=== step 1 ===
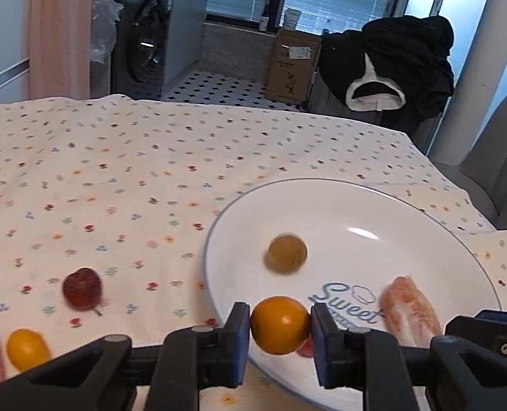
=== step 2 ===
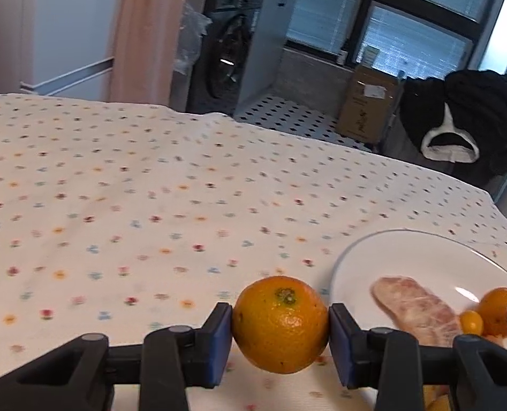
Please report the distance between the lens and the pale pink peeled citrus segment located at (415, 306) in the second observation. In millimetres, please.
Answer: ~265mm
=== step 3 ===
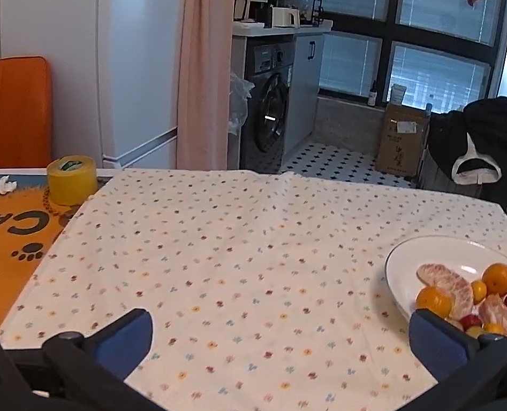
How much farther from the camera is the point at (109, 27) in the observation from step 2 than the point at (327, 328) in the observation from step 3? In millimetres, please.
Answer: 635mm
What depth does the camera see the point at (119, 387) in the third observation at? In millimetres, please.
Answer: ~71mm
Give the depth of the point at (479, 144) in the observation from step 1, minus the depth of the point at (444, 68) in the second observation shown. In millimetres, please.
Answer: -1295mm
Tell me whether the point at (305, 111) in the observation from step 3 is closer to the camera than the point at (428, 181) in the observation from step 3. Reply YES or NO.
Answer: NO
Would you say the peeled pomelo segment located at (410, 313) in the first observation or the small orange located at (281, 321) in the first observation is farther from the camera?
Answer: the peeled pomelo segment
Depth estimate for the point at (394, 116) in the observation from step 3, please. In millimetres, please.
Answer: ~2526mm
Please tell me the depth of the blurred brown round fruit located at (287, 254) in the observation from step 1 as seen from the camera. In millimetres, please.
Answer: ~270mm
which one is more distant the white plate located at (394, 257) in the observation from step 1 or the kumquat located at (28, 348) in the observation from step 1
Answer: the white plate
